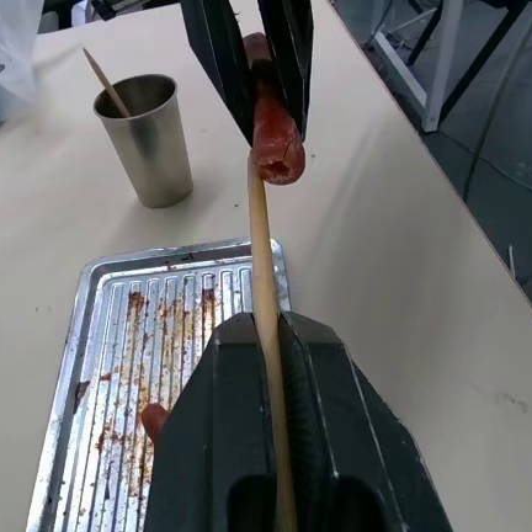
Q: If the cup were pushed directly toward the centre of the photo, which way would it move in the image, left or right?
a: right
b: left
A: a
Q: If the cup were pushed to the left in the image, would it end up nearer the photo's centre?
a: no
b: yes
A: a
